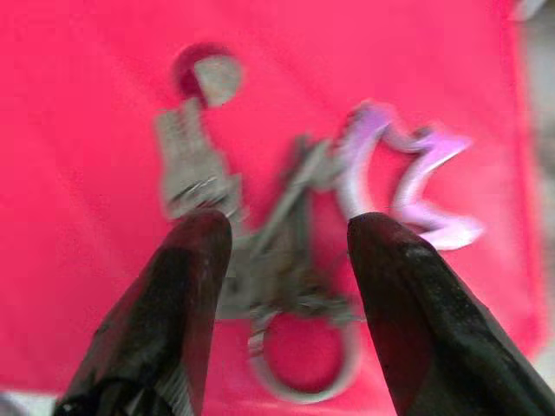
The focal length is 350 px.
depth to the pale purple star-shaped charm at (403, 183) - 12 cm
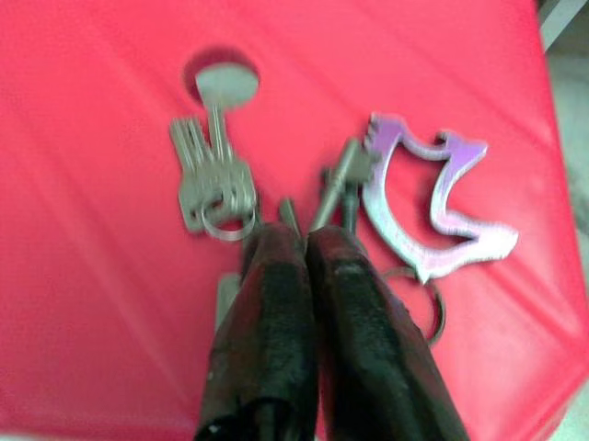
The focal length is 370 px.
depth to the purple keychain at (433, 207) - 12 cm
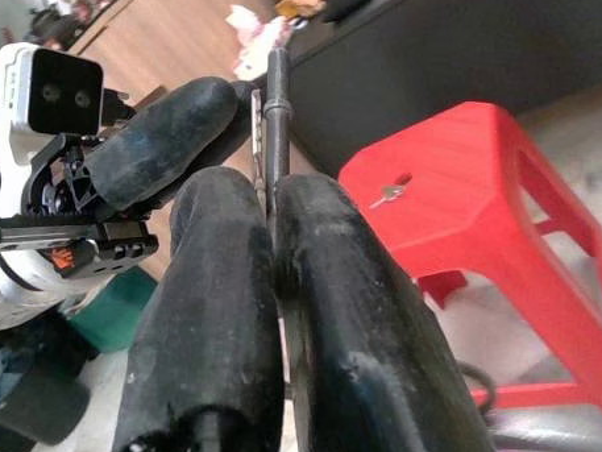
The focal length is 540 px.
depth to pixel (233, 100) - 19 cm
